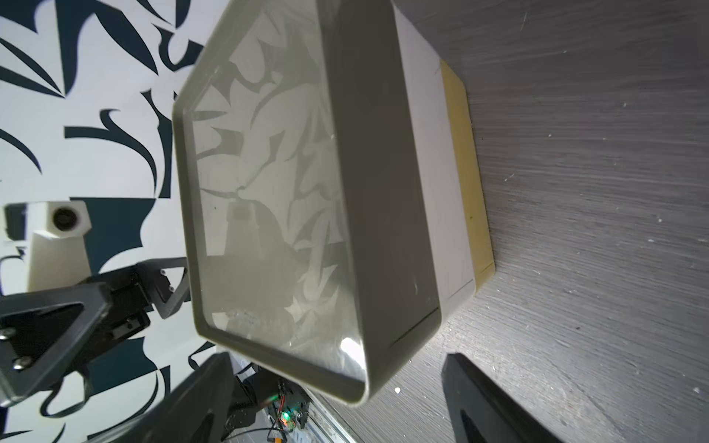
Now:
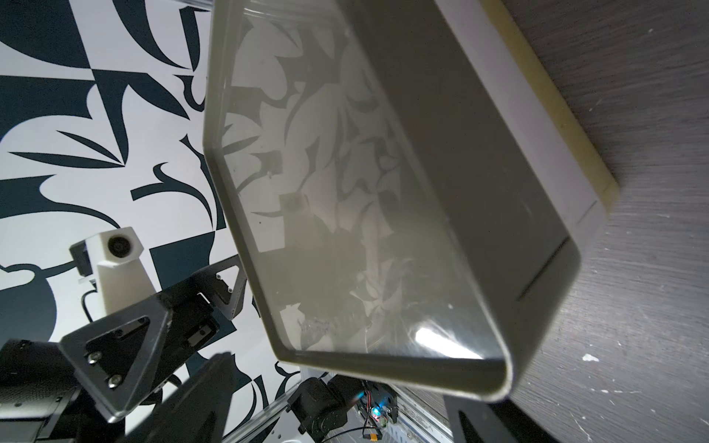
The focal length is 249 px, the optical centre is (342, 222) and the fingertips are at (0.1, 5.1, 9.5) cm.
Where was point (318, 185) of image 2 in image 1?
[276, 177]
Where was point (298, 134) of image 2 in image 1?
[264, 122]
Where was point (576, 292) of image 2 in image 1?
[472, 322]
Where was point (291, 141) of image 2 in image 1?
[257, 126]
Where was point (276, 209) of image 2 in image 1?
[231, 189]
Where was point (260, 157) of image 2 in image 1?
[221, 133]
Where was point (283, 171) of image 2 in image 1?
[241, 153]
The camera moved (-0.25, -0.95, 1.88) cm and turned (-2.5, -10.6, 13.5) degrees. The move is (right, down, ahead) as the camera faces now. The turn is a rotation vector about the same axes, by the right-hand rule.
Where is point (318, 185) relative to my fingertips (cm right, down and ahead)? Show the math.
Same point in image 1: (276, 177)
Lens distortion: small, but non-square pixels can throw off triangulation
Depth: about 12.0 cm
Right of the camera = (x - centre x) * depth / focal length = (318 - 342) * 12.0 / 249 = -1.2 cm
Down from the camera = (y - centre y) * depth / focal length = (185 - 222) * 12.0 / 249 = -1.8 cm
From the fingertips = (right, down, depth) - fingertips = (-1.2, -1.8, 12.0) - (0.1, 5.1, 9.5) = (-1.3, -6.9, 2.5) cm
If I closed now, would that point be between the fingertips? no
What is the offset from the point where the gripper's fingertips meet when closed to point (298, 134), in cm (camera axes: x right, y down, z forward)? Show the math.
Same point in image 1: (264, 122)
Lens distortion: small
With the camera's turn undone = (264, 122) rotated by (2.5, 10.6, -13.5) degrees = (290, 130)
Parallax in x = 290 - 298 = -8 px, too small to triangulate
Depth: about 12.0 cm
Right of the camera: about -2.1 cm
Down from the camera: about -4.0 cm
From the fingertips = (right, down, depth) - fingertips = (-2.1, -4.0, 12.0) - (0.1, 5.1, 9.5) = (-2.2, -9.1, 2.5) cm
If I closed now, would that point be between the fingertips? no
